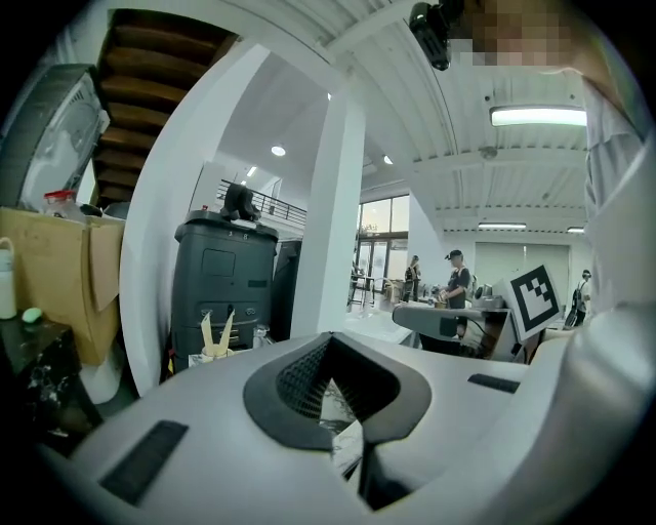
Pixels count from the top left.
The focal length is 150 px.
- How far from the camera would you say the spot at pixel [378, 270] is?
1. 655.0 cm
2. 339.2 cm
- 1
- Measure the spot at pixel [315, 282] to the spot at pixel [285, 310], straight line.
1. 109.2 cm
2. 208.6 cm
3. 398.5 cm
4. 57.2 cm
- 4
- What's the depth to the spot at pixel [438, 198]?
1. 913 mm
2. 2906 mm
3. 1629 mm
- 2
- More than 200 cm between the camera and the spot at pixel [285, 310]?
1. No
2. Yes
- 1
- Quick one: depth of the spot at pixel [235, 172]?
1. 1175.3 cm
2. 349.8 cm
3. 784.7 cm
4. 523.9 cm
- 4
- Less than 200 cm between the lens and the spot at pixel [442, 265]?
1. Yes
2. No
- 2
